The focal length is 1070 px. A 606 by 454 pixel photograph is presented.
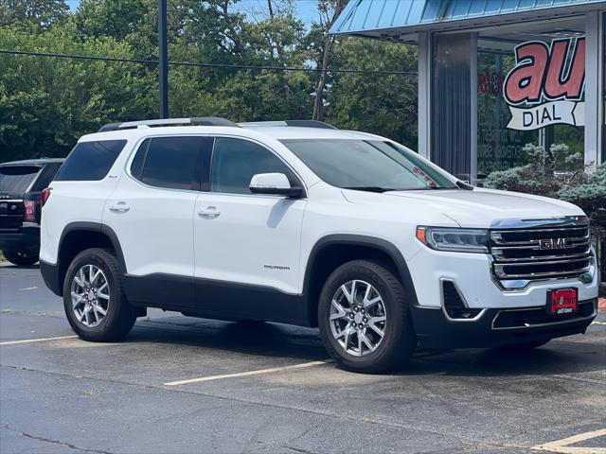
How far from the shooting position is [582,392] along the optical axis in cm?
733

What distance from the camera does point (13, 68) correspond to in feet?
146

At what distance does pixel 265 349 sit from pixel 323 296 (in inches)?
59.6

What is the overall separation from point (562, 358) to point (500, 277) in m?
1.49

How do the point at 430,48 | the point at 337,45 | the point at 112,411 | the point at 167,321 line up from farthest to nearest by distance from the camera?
the point at 337,45 → the point at 430,48 → the point at 167,321 → the point at 112,411

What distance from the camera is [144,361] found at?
352 inches

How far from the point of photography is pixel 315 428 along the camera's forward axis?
634 cm

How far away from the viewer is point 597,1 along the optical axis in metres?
13.2

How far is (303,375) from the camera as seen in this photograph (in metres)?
8.11

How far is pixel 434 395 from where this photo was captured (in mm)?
7230

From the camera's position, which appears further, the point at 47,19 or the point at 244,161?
the point at 47,19

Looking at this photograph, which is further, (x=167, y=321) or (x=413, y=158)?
(x=167, y=321)

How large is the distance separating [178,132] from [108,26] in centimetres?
5652

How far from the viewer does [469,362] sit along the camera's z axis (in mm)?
8586

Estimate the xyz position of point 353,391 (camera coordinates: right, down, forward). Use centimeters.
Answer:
(35, 114, 743)

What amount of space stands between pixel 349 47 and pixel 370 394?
5003cm

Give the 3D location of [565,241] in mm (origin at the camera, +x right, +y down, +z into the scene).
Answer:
(1969, 110, 8039)

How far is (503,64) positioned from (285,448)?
37.1ft

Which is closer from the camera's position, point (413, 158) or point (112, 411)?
point (112, 411)

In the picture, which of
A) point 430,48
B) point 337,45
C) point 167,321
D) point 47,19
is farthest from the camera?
point 47,19

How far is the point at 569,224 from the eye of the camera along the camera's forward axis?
8.10 meters

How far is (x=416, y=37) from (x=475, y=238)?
992cm

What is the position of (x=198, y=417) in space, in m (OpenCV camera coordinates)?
(-0.65, 1.19, 6.71)
